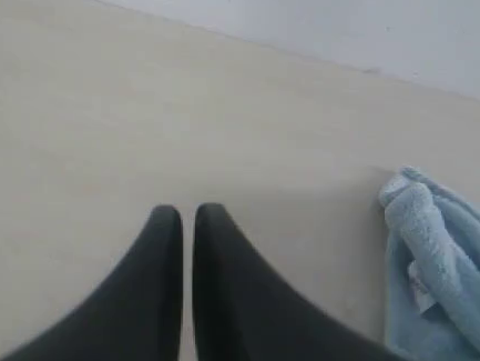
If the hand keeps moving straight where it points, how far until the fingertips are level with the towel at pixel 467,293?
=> Approx. 8.5 inches.
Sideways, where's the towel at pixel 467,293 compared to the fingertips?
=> Right 7.6 inches.
